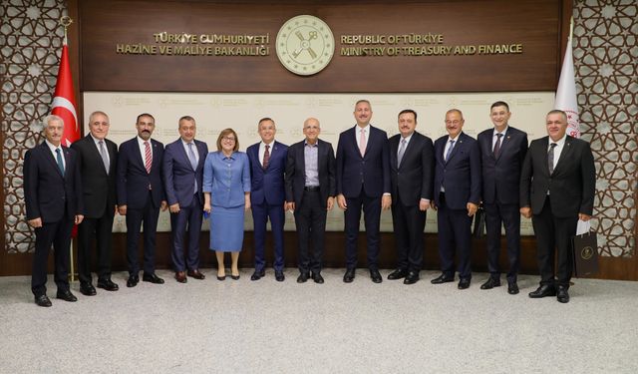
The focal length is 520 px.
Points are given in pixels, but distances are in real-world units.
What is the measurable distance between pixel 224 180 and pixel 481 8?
3.24 metres

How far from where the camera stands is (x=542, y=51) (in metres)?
5.34

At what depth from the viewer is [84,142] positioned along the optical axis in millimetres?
4504

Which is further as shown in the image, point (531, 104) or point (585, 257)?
point (531, 104)

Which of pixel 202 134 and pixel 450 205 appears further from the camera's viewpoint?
pixel 202 134

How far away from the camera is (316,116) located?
5652 millimetres

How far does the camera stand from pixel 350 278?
196 inches

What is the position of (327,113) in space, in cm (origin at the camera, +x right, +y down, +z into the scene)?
(9, -81, 563)

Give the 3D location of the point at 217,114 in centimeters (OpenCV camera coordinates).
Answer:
(-110, -79, 561)

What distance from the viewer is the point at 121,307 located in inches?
160

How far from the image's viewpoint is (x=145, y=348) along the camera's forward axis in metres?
3.15

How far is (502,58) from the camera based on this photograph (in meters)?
5.44

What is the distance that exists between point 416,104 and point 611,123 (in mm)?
1943

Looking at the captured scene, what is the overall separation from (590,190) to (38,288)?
178 inches

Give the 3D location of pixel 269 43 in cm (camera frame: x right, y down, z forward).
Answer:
(-53, -155, 557)

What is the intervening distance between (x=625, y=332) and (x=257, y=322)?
252cm

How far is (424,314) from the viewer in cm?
389

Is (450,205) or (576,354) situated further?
(450,205)

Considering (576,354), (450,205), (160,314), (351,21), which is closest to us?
(576,354)

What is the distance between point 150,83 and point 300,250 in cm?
243

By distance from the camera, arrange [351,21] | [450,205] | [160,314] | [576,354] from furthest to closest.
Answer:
1. [351,21]
2. [450,205]
3. [160,314]
4. [576,354]

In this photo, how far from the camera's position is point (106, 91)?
545 cm

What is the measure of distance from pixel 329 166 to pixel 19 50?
336 cm
